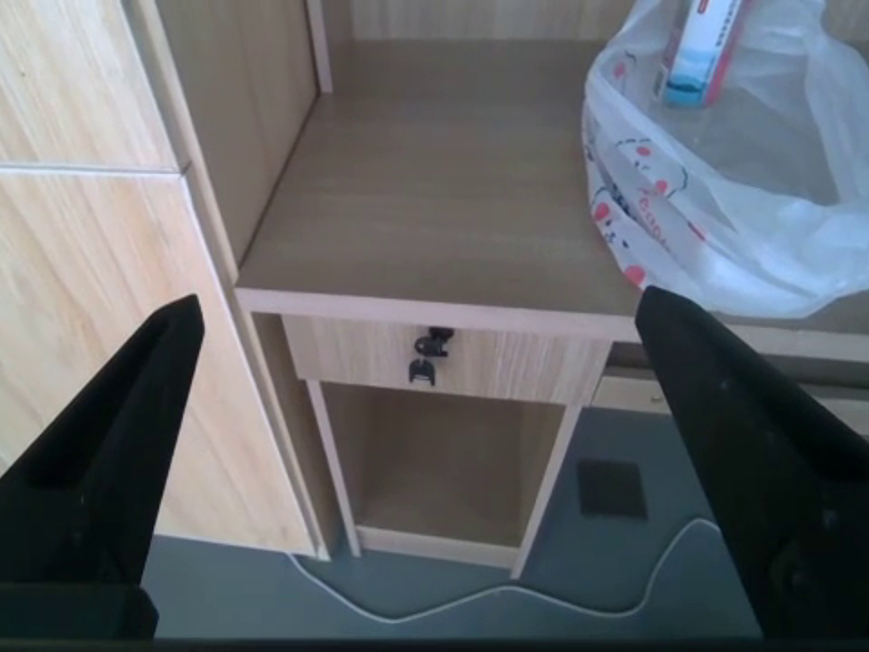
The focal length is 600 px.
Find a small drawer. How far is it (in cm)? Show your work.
Location: (500, 364)
Edge pixels: (289, 347), (600, 373)
Size in the image = √((600 - 289)² + (373 - 347)²) = 312 px
True size ≈ 25.7 cm
Distance from the camera = focal length × true size / size in the image = 600 × 25.7 / 312 = 49.4 cm
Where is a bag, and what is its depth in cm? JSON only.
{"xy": [757, 192], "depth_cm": 33.7}
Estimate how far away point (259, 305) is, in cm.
46.3
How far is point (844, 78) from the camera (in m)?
0.451
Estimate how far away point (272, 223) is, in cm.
50.5
